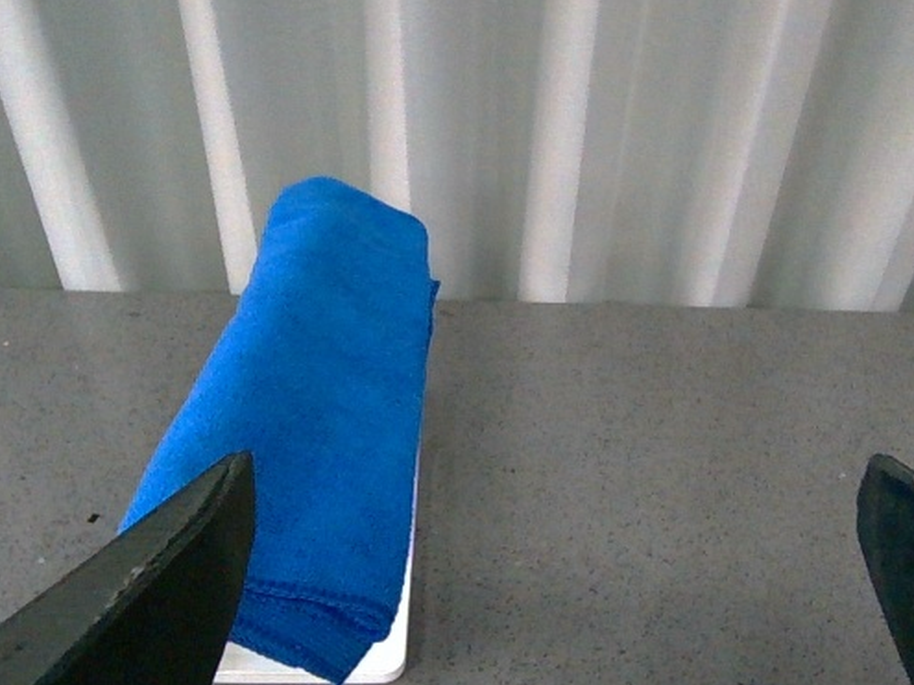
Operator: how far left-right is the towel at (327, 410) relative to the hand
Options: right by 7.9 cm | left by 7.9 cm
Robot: left by 7.9 cm
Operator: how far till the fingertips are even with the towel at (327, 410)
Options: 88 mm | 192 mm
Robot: 192 mm
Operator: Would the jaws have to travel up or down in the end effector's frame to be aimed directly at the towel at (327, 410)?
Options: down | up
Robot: down
